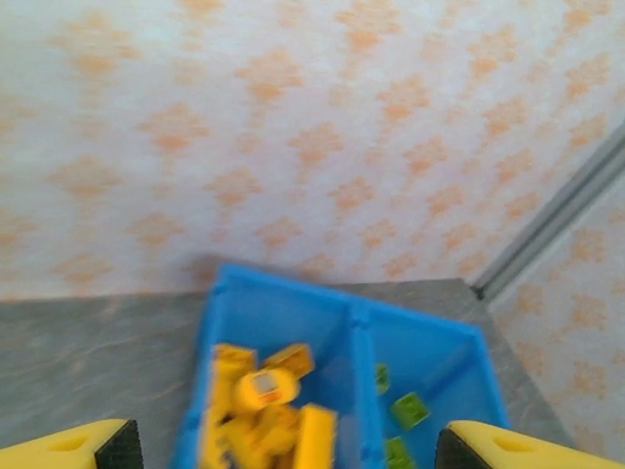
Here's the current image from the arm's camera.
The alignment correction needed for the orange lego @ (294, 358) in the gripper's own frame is 0.7 centimetres right and 25.4 centimetres down.
